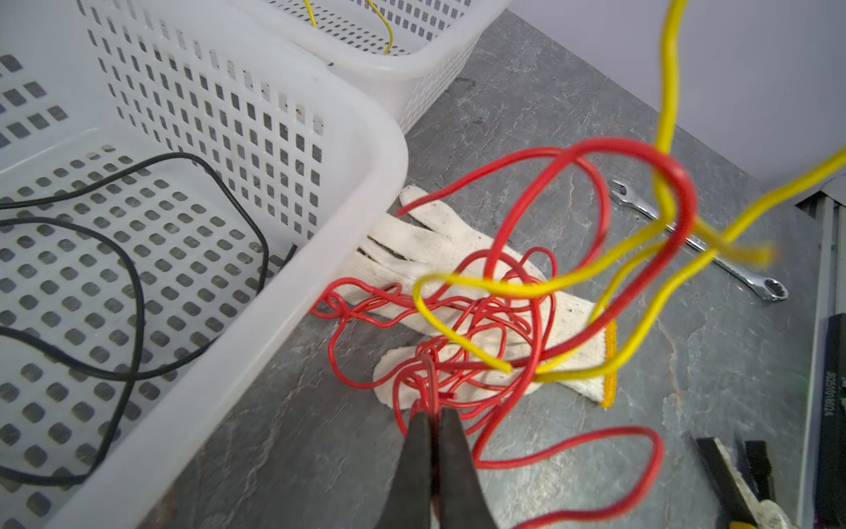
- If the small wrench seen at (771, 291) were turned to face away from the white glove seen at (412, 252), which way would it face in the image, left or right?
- right
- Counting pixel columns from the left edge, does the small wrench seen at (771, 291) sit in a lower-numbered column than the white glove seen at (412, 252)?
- no
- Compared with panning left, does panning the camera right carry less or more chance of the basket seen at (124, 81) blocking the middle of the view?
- less
